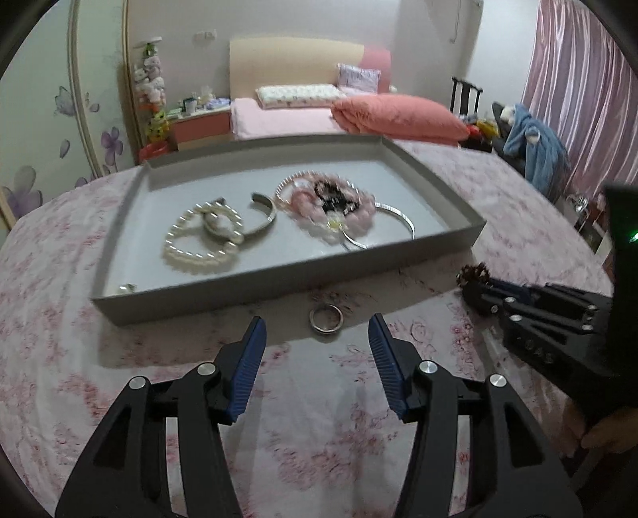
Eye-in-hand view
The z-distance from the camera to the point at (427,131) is 107.3 cm.
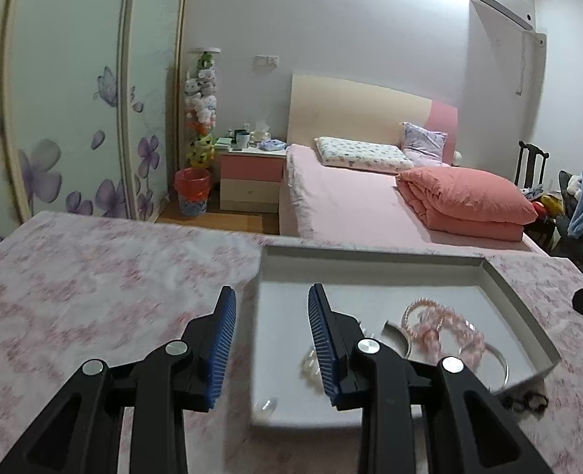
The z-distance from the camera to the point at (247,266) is 33.4 cm.
